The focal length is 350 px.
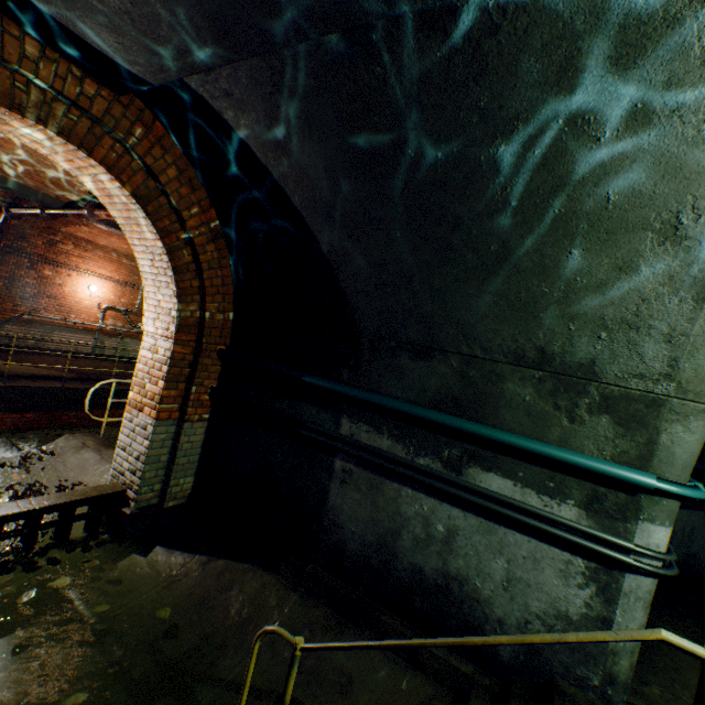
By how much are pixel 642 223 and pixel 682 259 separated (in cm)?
33

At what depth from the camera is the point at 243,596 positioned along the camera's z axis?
361cm

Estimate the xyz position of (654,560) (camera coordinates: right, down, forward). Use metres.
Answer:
(2.15, 1.47, 2.50)

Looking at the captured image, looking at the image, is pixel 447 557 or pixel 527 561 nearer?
pixel 527 561

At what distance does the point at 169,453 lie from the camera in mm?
4492

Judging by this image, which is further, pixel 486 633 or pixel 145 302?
pixel 145 302

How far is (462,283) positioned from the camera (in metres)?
3.00

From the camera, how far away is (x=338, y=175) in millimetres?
3016

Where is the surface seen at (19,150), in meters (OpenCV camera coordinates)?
(-5.24, -3.18, 5.54)

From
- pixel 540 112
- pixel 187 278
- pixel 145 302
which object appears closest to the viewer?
pixel 540 112

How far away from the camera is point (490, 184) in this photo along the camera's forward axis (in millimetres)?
2479

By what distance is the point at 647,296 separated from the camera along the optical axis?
237cm

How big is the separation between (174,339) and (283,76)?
2988mm

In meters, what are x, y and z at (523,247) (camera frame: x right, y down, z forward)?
(1.27, -0.78, 2.62)

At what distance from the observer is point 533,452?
9.12ft

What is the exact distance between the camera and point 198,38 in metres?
2.25

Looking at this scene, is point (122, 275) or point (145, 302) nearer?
point (145, 302)

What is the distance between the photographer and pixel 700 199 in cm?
199

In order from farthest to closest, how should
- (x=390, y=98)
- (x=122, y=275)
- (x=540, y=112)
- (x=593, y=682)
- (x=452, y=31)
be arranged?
(x=122, y=275) > (x=593, y=682) > (x=390, y=98) > (x=540, y=112) > (x=452, y=31)

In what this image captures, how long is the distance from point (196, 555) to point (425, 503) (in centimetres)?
273

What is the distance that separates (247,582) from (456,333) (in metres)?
3.37

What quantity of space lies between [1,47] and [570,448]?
16.8 feet

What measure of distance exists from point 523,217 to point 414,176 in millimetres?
858
